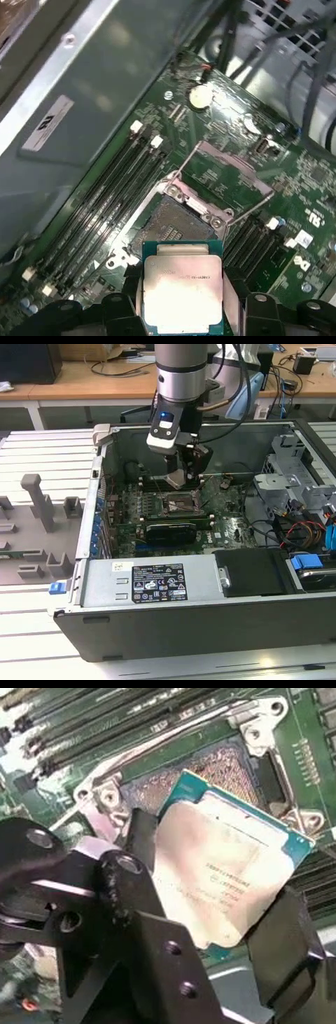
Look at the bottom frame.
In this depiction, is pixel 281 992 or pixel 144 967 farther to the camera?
pixel 281 992

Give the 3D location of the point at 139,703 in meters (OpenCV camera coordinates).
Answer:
(-0.012, -0.064, 0.210)

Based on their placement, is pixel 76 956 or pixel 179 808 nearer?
pixel 76 956

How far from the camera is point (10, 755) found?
21.0cm

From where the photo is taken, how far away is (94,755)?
0.726 ft

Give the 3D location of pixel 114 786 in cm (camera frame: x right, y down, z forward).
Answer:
(-2.4, -3.1, 22.2)

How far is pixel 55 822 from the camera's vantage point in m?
0.24

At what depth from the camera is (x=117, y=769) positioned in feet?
0.73

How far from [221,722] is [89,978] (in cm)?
14.6

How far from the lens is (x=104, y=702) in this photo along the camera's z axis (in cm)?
21.0

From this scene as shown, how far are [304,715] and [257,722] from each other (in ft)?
0.07

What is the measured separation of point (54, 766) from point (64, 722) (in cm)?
2.0

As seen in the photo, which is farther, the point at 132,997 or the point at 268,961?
the point at 268,961

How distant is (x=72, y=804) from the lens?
0.766ft

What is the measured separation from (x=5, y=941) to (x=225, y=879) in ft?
0.24

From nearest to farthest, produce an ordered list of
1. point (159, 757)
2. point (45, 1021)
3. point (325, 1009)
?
point (325, 1009) → point (159, 757) → point (45, 1021)

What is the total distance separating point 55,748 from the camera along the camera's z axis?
0.22 metres

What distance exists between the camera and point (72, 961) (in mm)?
110

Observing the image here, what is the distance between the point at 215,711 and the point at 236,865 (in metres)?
0.09

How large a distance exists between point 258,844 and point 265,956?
0.03 m

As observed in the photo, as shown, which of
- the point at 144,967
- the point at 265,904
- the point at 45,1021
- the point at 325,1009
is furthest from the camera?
the point at 45,1021

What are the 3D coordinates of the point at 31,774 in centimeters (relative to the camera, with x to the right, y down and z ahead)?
(-6.1, -3.6, 22.0)

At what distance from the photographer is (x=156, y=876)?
150 millimetres
